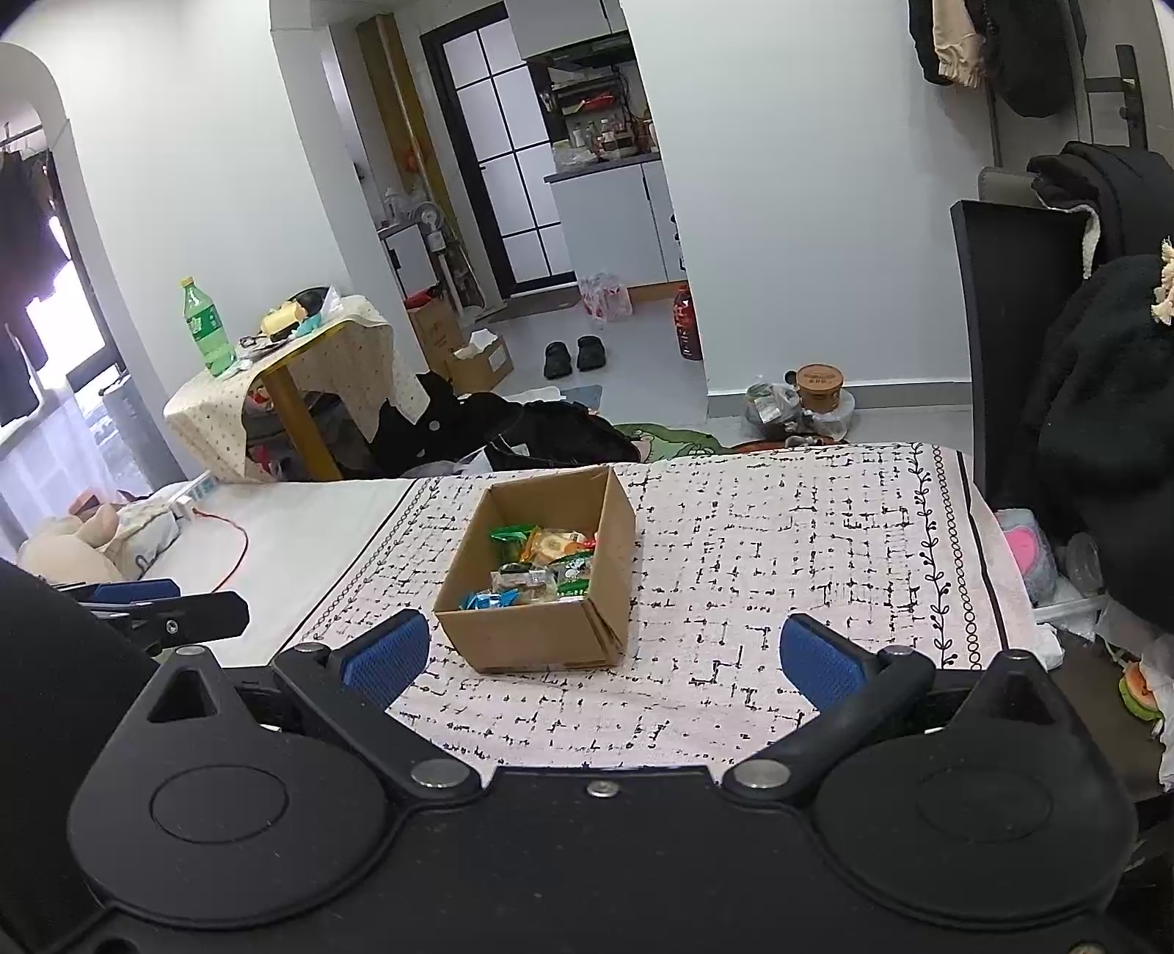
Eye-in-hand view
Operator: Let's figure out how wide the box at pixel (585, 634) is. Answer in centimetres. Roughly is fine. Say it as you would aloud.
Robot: Nineteen centimetres
